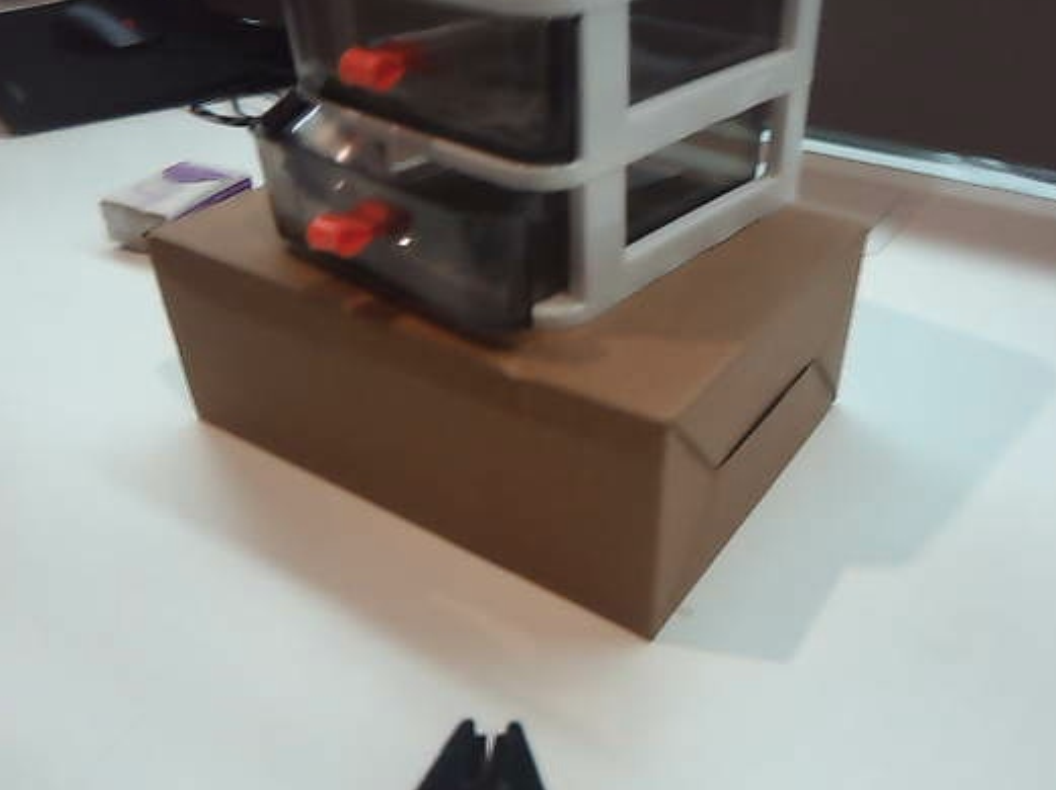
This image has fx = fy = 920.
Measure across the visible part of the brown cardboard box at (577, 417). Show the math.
Real size: about 26.7 cm
Edge pixels: (196, 406), (816, 425)
Size in pixels = sqrt((816 - 196)^2 + (425 - 406)^2) = 620 px
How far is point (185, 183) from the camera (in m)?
0.559
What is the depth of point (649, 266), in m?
0.323
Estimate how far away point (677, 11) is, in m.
0.318
